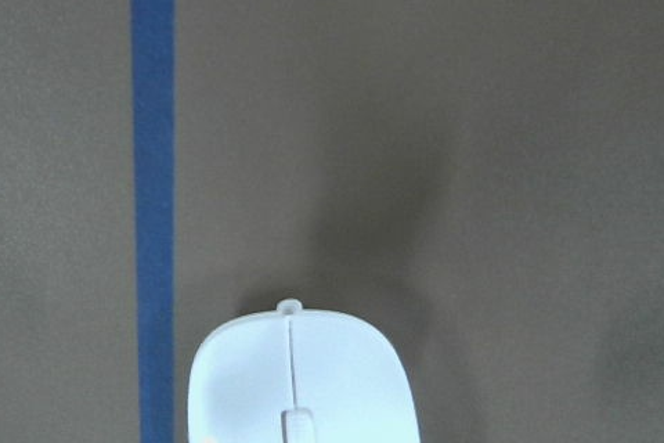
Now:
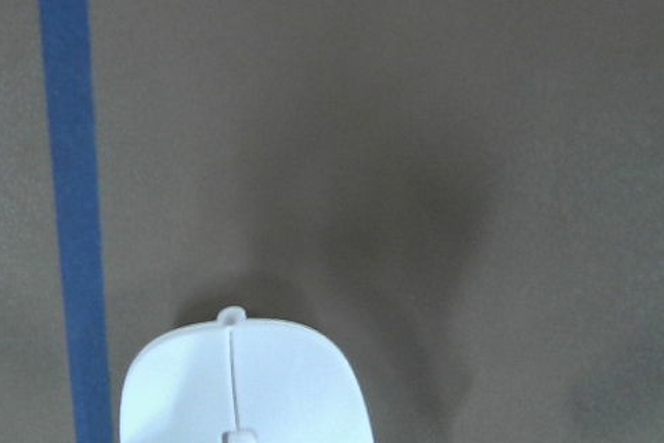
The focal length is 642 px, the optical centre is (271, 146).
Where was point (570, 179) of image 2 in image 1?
[601, 189]
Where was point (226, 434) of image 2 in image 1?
[284, 412]
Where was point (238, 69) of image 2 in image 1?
[304, 86]
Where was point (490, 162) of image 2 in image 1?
[528, 172]
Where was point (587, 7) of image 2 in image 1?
[618, 36]
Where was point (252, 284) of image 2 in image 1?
[304, 278]
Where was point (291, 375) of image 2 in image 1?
[345, 360]
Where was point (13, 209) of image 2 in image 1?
[96, 206]
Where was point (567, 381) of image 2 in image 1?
[596, 376]
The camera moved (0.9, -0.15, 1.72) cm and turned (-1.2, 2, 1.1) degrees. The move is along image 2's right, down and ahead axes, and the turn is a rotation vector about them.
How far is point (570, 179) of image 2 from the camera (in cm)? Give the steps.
Match in image 1: (601, 189)
Lens distortion: small
Without the rotation = (601, 189) rotated by (1.2, -2, -1.1) degrees = (573, 169)
Disparity in y = 169 - 179 = -10 px
Pixels from centre = 169 - 146 = 23 px
Depth = (focal length * move down - pixels from centre * move ahead) / disparity = (642 * (-0.15) - 23 * 1.72) / (-10) = (-96.3 - 39.56) / (-10) = -135.86 / (-10) = 13.6 cm
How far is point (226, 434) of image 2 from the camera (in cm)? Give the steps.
Match in image 1: (284, 412)
Lens distortion: small
Without the rotation = (284, 412) rotated by (1.2, -2, -1.1) degrees = (267, 396)
Disparity in x = 267 - 226 = 41 px
Pixels from centre = 267 - 271 = -4 px
Depth = (focal length * move right - pixels from centre * move ahead) / disparity = (642 * 0.9 - (-4) * 1.72) / 41 = (577.8 - (-6.88)) / 41 = 584.68 / 41 = 14.3 cm
